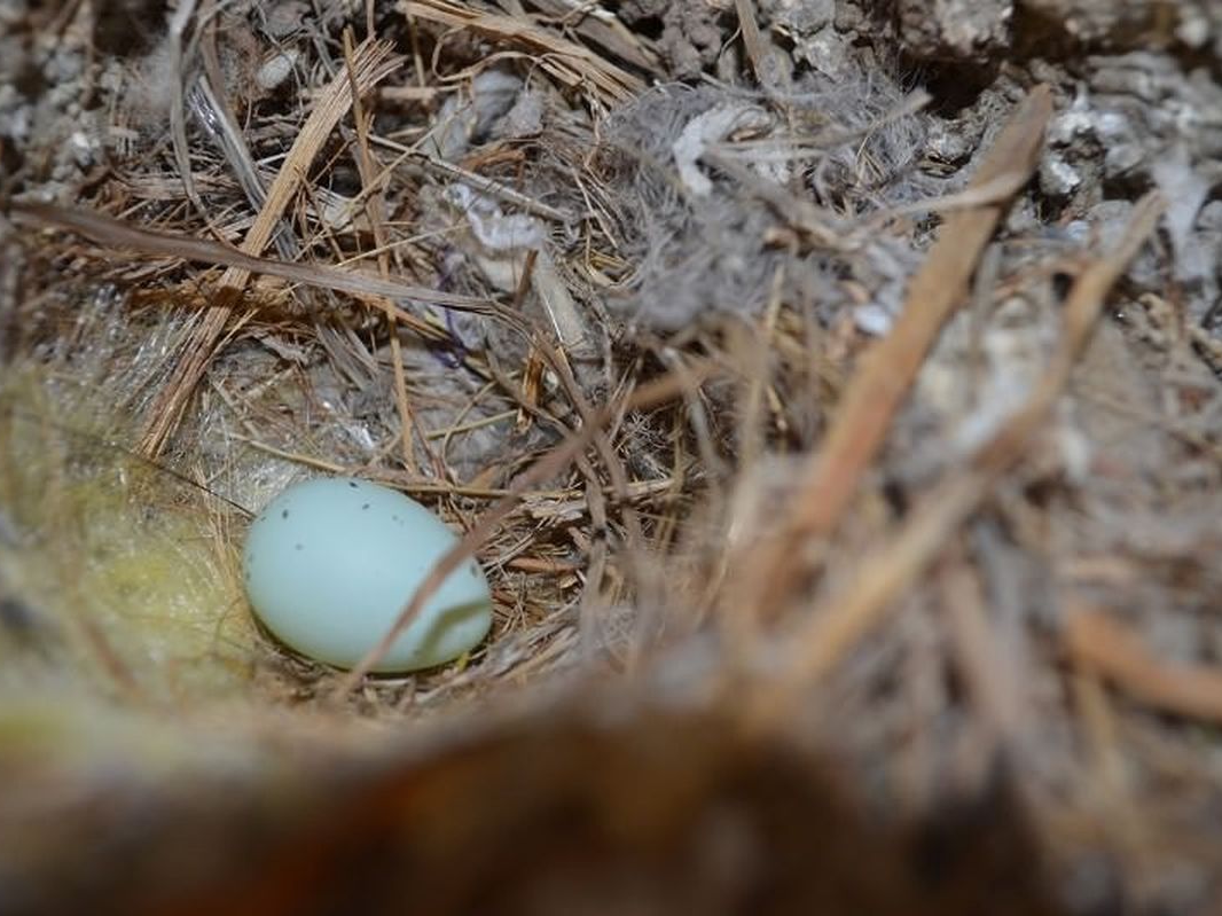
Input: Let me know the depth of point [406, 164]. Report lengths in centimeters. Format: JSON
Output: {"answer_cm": 16.9}
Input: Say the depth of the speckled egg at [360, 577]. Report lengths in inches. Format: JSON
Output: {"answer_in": 5.8}
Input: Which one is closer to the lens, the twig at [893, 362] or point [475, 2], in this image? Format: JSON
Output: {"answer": "twig at [893, 362]"}
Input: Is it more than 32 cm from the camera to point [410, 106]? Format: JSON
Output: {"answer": false}
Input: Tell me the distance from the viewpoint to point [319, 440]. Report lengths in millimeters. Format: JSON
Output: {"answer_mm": 171}
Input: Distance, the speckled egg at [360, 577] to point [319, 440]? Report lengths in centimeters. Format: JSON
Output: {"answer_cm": 2.6}
